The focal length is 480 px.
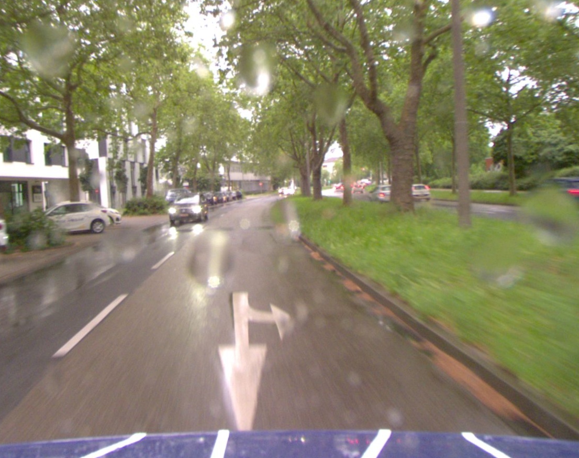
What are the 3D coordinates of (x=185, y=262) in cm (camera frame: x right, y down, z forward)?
(-259, 80, 1130)

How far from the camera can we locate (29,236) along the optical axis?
14432 millimetres

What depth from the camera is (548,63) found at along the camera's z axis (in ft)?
74.6

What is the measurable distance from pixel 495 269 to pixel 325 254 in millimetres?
4083

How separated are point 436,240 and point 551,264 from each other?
293 centimetres

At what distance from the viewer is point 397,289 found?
256 inches

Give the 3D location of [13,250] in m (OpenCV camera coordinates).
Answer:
(-8.58, 0.69, 13.76)

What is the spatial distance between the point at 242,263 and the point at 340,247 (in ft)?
7.29

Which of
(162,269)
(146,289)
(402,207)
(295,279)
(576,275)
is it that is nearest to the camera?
(576,275)

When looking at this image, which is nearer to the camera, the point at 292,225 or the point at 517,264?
the point at 517,264

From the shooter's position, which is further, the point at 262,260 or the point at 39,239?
the point at 39,239

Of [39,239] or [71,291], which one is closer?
[71,291]

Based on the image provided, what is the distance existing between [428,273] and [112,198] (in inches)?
2151

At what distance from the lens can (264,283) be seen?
8.50 meters

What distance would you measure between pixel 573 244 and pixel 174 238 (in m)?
12.4

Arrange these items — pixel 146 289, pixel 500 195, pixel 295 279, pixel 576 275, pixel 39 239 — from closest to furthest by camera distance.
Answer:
pixel 576 275 → pixel 146 289 → pixel 295 279 → pixel 39 239 → pixel 500 195

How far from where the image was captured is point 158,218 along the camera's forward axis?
30.7m

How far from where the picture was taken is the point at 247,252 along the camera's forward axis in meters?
12.6

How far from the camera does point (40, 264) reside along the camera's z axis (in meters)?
12.2

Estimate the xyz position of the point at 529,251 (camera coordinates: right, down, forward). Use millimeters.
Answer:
(3806, 335, 8453)

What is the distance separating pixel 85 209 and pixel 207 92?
19100 millimetres

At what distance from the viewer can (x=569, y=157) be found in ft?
142

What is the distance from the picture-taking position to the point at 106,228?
20.4 meters
